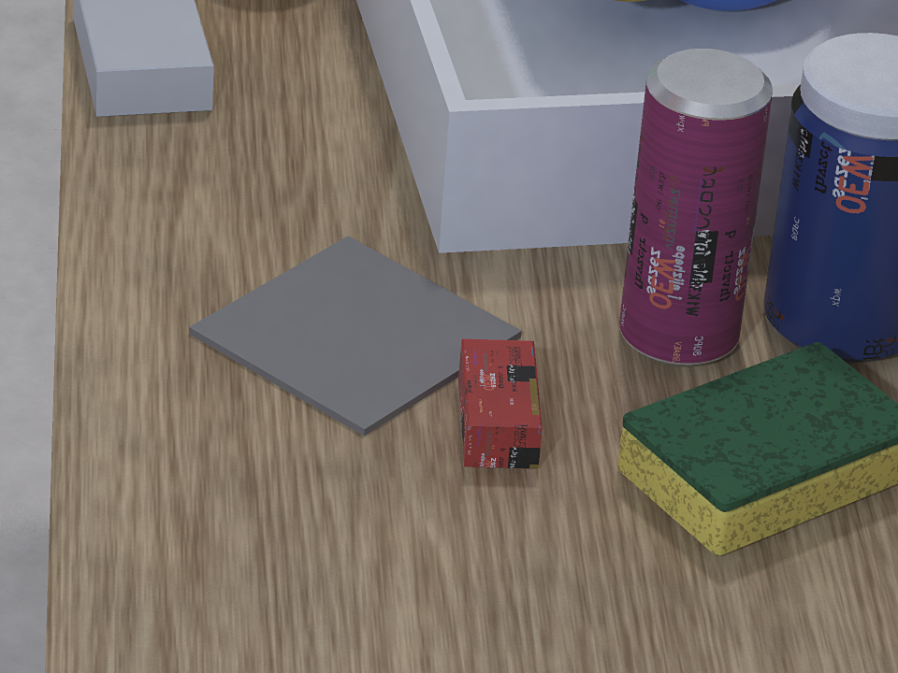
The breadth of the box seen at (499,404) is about 0.03 meters.
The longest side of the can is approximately 0.14 meters.
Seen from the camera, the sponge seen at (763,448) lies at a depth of 1.48 meters.
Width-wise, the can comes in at 0.05 meters.
